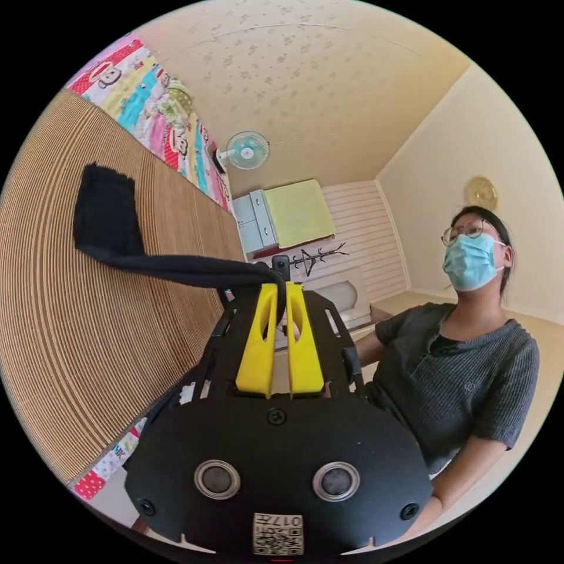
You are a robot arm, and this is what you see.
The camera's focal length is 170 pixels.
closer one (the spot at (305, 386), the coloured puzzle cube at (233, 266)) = Not visible
